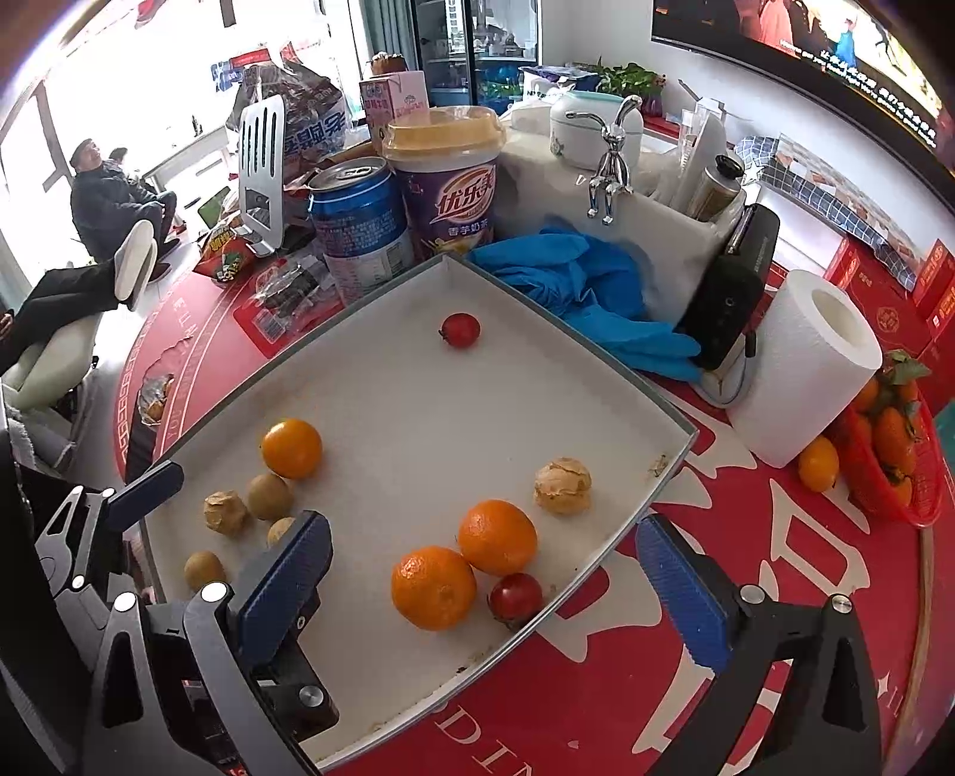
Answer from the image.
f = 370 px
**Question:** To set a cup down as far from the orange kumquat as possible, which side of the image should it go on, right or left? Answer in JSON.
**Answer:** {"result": "right"}

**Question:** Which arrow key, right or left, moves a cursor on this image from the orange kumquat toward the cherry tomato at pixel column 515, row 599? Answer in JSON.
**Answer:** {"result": "right"}

